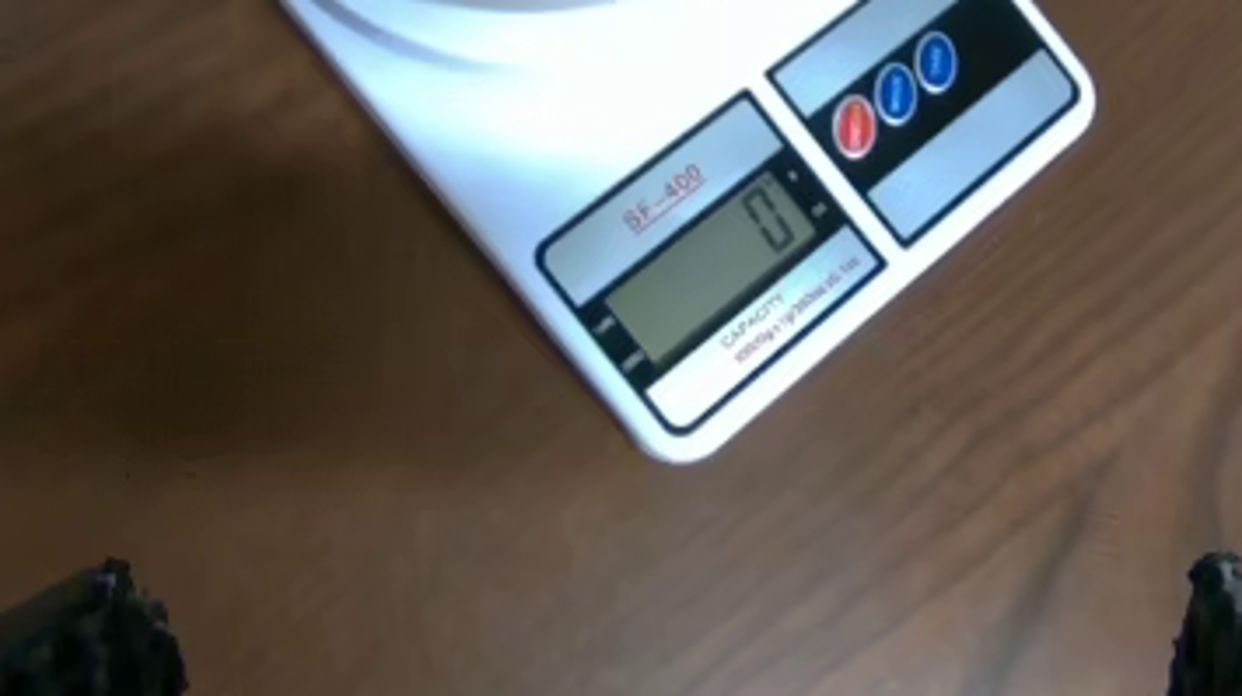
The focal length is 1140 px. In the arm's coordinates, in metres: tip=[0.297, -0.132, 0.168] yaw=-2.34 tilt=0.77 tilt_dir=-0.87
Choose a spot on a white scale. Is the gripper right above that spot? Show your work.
White scale: at (715, 152)
Going straight down, the gripper lands at: (594, 622)
Error right in the picture ≈ 0.024 m
Error up in the picture ≈ 0.110 m
Picture right, in the arm's axes = (cos(yaw), sin(yaw)) = (cos(-2.34), sin(-2.34)) = (-0.696, -0.718)
Picture up, in the arm's axes = (-sin(yaw), cos(yaw)) = (0.718, -0.696)
Move = error right * picture right + error up * picture up = 0.024 * (-0.696, -0.718) + 0.110 * (0.718, -0.696) = (0.062, -0.094) m
Goal = tip + move = (0.297, -0.132) + (0.062, -0.094) = (0.359, -0.226) m
Distance to move = sqrt(0.062^2 + (-0.094)^2) = 0.113 m
Lined up (within 0.02 m)? 0.113 >= 0.02, so no
